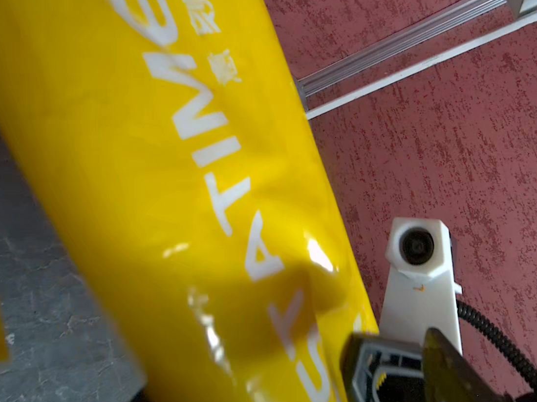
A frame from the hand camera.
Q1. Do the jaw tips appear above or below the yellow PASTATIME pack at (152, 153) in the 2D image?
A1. Below.

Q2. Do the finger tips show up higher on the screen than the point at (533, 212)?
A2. No.

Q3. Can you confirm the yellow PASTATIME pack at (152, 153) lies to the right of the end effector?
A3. No.

